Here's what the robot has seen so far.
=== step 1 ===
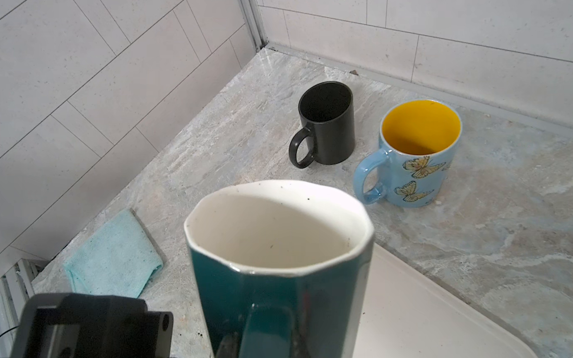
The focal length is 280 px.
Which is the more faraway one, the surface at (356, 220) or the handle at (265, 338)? The surface at (356, 220) is farther.
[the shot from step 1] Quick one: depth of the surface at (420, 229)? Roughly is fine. The depth is 0.39 m.
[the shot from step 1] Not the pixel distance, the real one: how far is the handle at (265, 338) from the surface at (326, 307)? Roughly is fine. Approximately 0.03 m.
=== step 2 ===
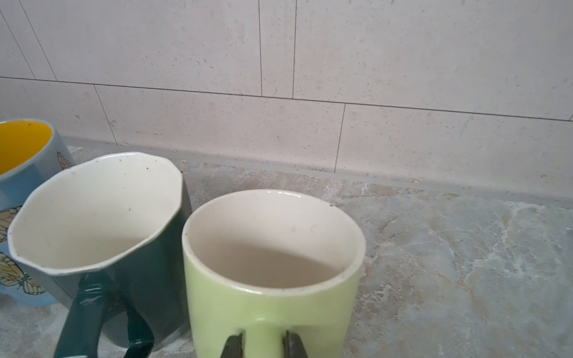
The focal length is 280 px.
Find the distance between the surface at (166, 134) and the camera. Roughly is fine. Approximately 0.39 m.
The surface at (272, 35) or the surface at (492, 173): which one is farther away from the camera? Looks like the surface at (492, 173).
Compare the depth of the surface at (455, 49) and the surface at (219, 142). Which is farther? The farther one is the surface at (219, 142).
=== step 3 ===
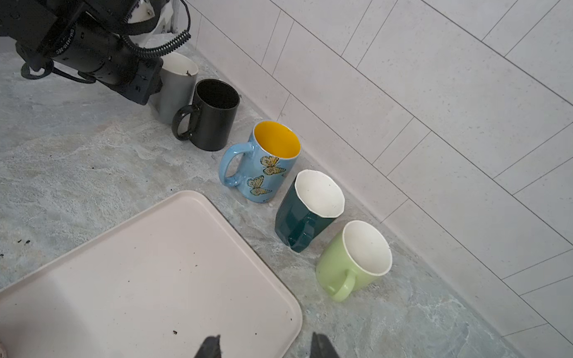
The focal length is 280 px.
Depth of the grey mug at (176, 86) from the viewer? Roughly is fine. It's 0.46 m away.
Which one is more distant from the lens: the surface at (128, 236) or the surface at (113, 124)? The surface at (113, 124) is the more distant one.
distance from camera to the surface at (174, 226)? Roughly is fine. 0.41 m.
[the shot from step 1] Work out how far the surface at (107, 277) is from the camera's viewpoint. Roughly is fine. The surface at (107, 277) sits about 0.45 m away.
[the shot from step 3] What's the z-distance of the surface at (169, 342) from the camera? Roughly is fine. Roughly 0.32 m from the viewpoint.
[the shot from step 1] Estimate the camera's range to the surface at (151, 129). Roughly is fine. Depth: 0.64 m.
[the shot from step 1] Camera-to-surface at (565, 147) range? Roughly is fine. Around 0.41 m.
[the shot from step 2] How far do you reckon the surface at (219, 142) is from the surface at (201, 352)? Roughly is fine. My estimate is 0.30 m.
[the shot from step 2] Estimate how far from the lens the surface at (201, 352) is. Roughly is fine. 0.11 m from the camera.
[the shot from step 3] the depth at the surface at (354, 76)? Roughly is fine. Around 0.57 m.
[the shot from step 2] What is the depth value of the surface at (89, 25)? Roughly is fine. About 0.32 m from the camera.
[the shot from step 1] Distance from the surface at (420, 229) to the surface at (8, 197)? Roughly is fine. Roughly 0.71 m.
